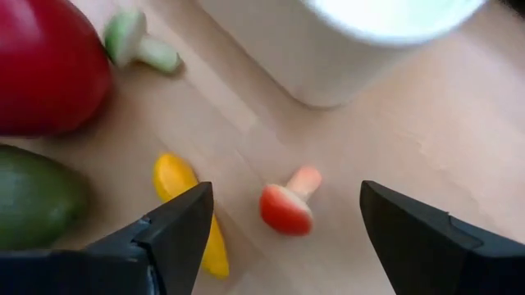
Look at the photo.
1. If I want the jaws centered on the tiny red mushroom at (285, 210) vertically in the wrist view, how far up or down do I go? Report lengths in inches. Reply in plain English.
Jog 0.5in down.
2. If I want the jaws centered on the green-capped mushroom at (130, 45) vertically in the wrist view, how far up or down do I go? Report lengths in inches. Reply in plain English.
Jog 2.2in up.
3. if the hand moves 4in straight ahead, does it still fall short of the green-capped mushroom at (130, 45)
Nope
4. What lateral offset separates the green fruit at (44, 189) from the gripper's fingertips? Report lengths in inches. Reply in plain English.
About 3.8in left, I think.
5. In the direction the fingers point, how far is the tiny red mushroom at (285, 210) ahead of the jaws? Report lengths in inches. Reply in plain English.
About 0.2in along the axis.
